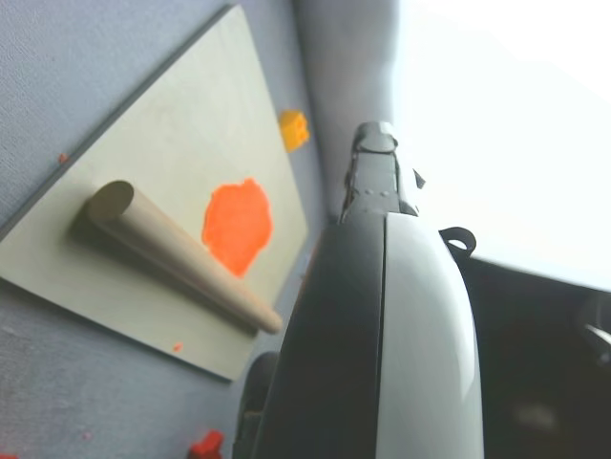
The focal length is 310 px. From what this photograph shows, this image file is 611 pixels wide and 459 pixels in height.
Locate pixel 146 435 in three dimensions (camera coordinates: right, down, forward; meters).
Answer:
(-0.150, 0.159, 0.247)

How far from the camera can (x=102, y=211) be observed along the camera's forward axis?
0.150 metres

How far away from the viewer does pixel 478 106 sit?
33.0 cm

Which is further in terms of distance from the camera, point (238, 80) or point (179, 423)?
point (179, 423)

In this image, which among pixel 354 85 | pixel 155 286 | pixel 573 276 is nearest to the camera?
pixel 155 286

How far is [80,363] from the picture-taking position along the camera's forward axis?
18.0 cm

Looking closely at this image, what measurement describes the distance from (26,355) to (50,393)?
0.103 feet

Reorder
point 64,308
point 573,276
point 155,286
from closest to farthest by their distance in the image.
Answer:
point 64,308 < point 155,286 < point 573,276

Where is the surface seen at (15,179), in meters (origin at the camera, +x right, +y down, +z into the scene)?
(-0.138, -0.027, 0.130)

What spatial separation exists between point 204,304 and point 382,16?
0.302 meters

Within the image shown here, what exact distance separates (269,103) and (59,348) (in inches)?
9.37

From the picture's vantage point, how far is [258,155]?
0.937ft

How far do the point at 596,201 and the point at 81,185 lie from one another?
51.8 cm

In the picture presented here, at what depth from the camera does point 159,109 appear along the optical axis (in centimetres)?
18.2

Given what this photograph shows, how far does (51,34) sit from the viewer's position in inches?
5.02

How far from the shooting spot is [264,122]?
28.2 centimetres

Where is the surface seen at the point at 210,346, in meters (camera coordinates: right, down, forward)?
(-0.113, 0.099, 0.290)

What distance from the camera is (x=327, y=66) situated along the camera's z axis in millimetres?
326

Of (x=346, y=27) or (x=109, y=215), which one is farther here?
(x=346, y=27)

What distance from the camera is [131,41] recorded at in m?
0.161

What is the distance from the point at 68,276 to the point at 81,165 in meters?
0.058

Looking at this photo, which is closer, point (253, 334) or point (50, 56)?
point (50, 56)

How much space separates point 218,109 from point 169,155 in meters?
0.055
